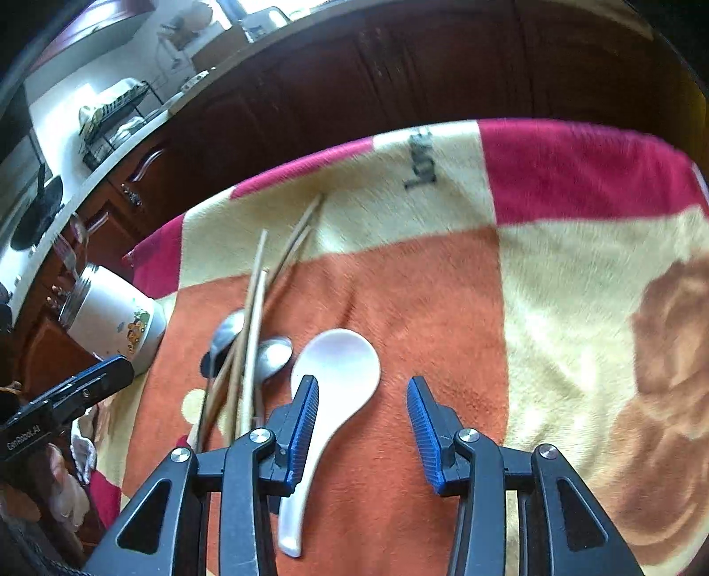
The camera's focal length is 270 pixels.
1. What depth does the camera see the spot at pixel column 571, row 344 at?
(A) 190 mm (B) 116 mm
B
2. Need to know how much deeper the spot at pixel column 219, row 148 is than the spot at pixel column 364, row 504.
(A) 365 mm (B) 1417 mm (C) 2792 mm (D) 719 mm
D
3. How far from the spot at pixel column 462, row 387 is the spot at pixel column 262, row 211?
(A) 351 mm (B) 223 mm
B
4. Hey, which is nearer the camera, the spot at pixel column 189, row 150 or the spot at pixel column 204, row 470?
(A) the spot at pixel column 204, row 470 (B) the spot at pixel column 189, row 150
A
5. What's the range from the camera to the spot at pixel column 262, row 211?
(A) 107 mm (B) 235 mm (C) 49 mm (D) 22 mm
B
